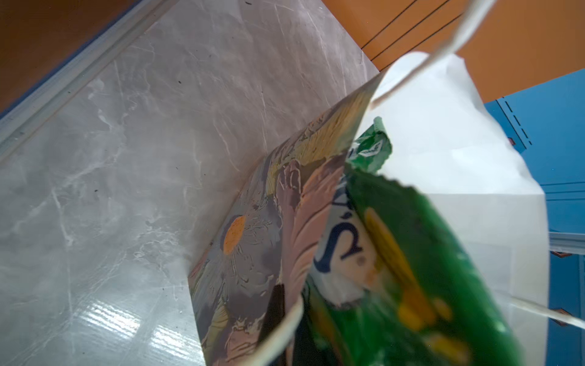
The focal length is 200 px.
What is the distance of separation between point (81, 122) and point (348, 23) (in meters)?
0.528

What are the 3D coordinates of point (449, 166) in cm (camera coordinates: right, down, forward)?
(12.7, -0.9, 15.9)

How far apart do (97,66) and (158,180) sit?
0.151 meters

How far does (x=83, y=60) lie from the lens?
25.4 centimetres

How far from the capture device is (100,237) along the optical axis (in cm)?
23.9

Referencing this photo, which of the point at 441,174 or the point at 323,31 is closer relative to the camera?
the point at 441,174

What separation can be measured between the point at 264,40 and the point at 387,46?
303mm

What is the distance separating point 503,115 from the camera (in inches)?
19.08

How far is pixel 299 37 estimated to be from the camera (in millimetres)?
407

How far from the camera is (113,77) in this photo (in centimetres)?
26.3

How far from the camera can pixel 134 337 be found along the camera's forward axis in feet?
0.796

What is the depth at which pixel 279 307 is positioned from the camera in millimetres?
78

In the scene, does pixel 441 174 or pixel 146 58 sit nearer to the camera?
pixel 441 174

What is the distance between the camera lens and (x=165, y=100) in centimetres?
28.7

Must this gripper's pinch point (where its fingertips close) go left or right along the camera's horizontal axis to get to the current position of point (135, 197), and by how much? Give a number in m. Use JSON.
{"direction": "left", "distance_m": 0.191}

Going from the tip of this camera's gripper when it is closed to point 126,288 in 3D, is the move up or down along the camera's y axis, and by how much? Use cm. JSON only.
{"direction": "down", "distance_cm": 7.1}

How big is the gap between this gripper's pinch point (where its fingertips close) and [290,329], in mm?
27

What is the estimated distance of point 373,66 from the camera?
50.5 centimetres

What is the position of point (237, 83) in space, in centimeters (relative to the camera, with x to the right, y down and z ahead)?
(-8.1, -14.8, 33.7)

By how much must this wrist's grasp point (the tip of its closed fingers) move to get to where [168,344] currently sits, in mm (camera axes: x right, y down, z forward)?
(-147, 143, 161)

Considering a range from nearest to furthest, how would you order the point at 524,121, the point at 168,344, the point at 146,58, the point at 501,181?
the point at 501,181, the point at 168,344, the point at 146,58, the point at 524,121

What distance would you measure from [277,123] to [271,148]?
45 mm

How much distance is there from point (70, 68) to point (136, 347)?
323 millimetres

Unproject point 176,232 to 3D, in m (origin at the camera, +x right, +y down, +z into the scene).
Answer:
(-0.147, 0.066, 0.274)

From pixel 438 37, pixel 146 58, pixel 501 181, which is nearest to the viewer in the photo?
pixel 501 181

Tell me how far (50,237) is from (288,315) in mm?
296

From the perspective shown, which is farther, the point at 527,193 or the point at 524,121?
the point at 524,121
